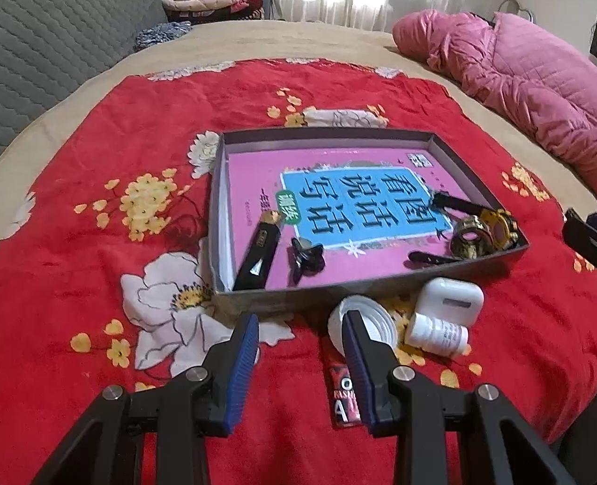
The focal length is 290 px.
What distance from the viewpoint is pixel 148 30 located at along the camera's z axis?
0.960 meters

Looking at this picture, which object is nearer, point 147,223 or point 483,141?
point 147,223

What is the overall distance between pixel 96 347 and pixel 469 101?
3.124ft

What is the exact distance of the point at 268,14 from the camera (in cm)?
192.4

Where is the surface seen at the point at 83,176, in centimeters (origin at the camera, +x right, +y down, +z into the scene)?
(-27.2, -8.4, 28.3)

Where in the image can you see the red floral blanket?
(48,245)

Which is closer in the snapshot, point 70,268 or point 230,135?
point 70,268

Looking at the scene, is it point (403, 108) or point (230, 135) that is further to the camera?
point (403, 108)

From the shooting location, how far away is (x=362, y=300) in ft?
0.678

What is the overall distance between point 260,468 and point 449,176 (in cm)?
37.8

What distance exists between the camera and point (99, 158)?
312 mm

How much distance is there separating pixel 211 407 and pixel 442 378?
0.180m

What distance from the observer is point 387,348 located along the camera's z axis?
9.1 cm

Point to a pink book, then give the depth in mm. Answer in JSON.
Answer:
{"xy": [258, 180], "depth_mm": 306}

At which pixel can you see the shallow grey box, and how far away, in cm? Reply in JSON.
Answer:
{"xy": [368, 283], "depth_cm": 19.8}

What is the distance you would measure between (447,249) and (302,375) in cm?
18.2

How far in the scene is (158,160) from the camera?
0.318 m

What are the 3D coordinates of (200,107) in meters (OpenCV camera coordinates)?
(-0.164, -0.227, 0.426)

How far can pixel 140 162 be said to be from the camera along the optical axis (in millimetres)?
312

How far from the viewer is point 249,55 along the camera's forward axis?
2.242ft
